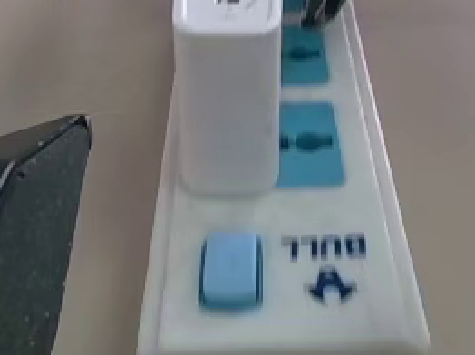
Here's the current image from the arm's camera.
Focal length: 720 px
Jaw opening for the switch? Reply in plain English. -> I'd estimate 0.5 inches.
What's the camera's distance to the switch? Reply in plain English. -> 5.9 inches.
